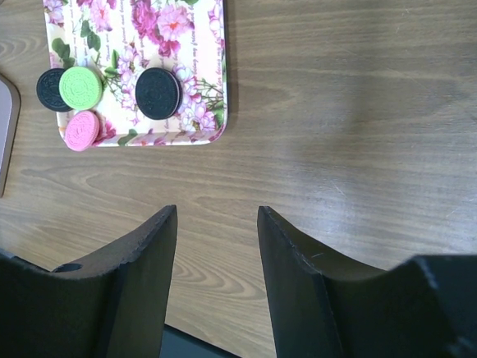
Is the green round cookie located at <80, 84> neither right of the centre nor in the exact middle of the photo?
Yes
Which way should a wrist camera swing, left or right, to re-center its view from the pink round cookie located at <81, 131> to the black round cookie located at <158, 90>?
Right
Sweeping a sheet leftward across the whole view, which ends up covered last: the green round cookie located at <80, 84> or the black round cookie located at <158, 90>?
The green round cookie
